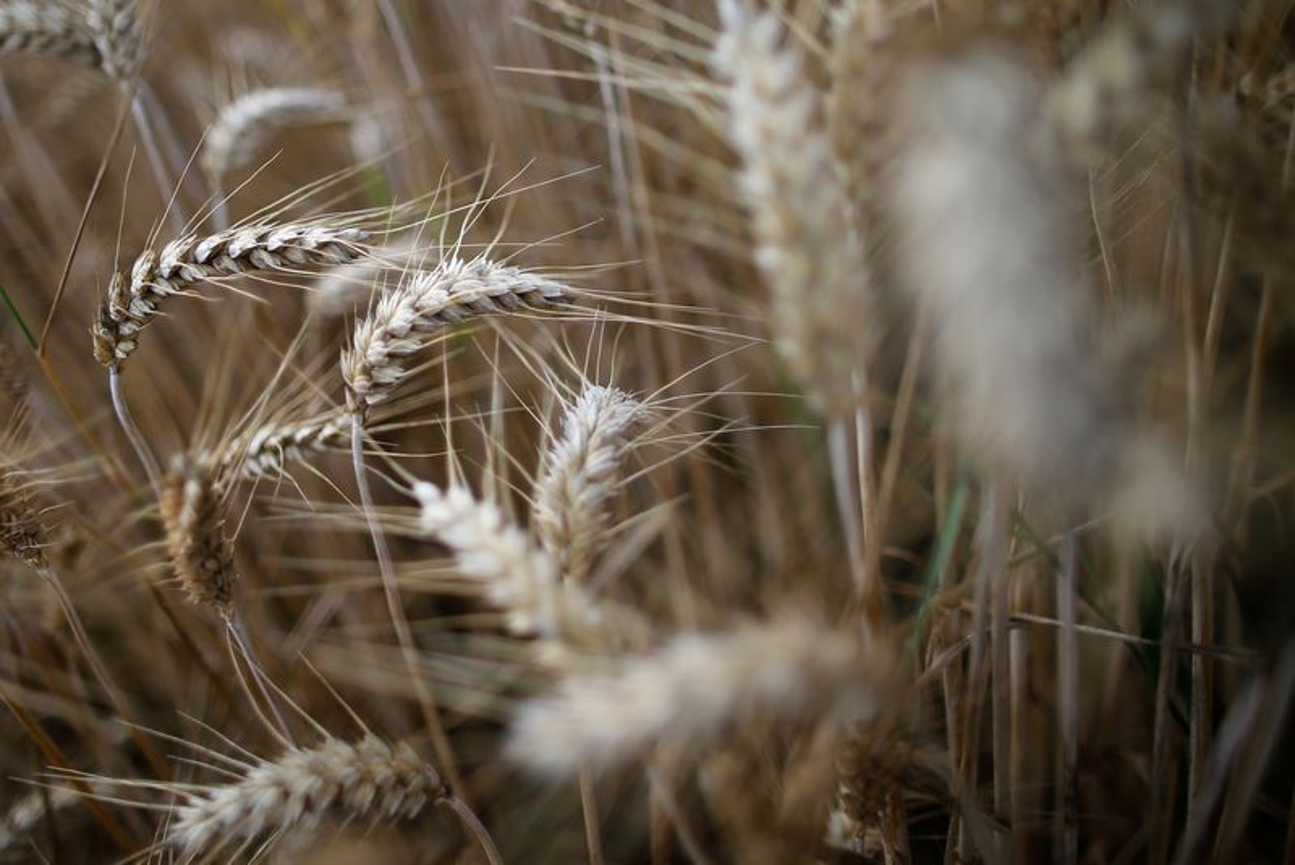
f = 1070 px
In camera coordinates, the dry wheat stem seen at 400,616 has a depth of 32.4 cm.
